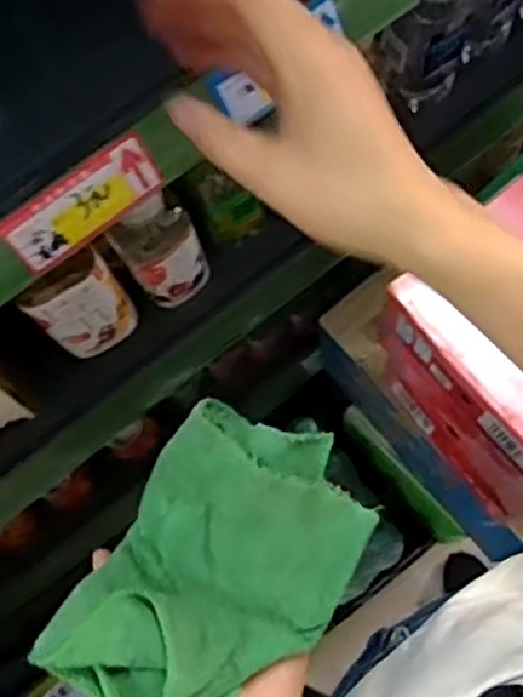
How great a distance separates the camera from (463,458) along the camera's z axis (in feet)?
2.654

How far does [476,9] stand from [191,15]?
1.480 feet

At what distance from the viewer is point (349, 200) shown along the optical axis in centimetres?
34.0

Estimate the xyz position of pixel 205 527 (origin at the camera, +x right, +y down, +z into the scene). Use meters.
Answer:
(-0.029, 0.093, 0.414)

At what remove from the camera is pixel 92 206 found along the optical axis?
0.450 m

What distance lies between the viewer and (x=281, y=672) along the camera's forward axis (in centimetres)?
40.2

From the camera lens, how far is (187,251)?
68.8 centimetres

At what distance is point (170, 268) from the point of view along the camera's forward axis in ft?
2.250

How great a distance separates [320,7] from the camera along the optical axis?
1.523 feet

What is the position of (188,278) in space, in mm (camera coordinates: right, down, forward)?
(-64, -62, 718)

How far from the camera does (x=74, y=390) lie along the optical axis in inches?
30.17

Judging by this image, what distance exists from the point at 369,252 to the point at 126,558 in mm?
200

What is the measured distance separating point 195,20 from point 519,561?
37.0 centimetres

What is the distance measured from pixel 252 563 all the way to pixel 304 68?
239 millimetres

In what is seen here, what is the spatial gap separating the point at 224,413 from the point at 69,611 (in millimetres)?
119

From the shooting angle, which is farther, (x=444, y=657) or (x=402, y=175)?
(x=444, y=657)

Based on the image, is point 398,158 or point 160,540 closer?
point 398,158

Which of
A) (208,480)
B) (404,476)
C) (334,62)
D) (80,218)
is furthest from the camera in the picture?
(404,476)

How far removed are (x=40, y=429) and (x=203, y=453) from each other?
0.393m

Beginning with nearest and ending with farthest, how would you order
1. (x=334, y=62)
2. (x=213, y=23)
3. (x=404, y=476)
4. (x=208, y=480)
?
(x=334, y=62), (x=213, y=23), (x=208, y=480), (x=404, y=476)

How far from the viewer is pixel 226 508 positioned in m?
0.406

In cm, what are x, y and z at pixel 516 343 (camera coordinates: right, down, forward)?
(12.3, -0.2, 37.5)

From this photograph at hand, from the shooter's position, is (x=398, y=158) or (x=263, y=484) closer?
(x=398, y=158)
